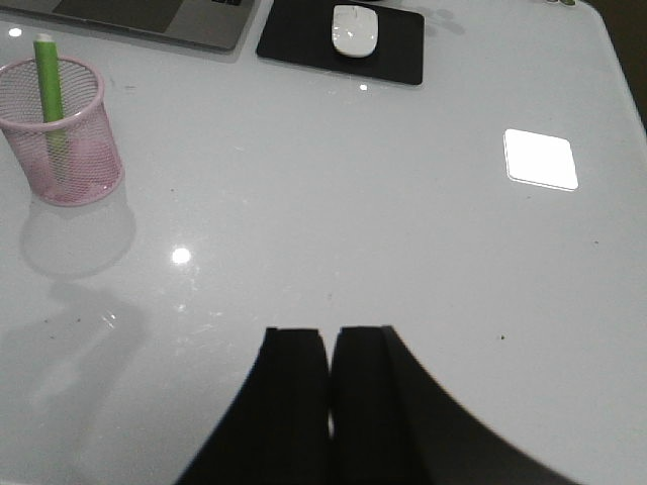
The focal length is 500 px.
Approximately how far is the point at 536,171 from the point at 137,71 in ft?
1.502

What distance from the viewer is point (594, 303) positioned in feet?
1.494

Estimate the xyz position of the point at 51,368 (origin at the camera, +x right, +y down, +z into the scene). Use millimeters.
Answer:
(-196, 100, 366)

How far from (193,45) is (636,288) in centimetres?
54.3

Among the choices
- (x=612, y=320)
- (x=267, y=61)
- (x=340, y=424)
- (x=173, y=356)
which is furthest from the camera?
(x=267, y=61)

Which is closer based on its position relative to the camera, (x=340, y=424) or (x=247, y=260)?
(x=340, y=424)

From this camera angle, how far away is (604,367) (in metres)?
0.419

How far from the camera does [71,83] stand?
0.430 m

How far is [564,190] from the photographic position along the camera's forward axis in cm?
53.6

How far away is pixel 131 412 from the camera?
0.355 meters

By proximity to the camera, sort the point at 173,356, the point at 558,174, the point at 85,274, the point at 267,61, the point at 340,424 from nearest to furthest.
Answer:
the point at 340,424 < the point at 173,356 < the point at 85,274 < the point at 558,174 < the point at 267,61

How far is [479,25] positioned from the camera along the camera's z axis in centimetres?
71.1

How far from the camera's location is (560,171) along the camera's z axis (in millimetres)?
553

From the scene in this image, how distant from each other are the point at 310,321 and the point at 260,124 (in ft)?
0.777

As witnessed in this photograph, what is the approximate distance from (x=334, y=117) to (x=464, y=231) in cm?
19.5

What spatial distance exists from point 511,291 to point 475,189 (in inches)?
4.74

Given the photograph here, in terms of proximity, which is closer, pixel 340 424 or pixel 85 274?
pixel 340 424

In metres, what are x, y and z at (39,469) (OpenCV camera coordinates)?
(-0.183, 0.156, 0.328)

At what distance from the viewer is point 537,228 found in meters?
0.499

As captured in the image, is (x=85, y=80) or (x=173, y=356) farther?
(x=85, y=80)

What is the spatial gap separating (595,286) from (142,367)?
0.403m

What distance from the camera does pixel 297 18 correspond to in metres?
0.665

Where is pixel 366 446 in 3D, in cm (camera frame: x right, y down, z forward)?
(0.7, 3.3, 7.7)
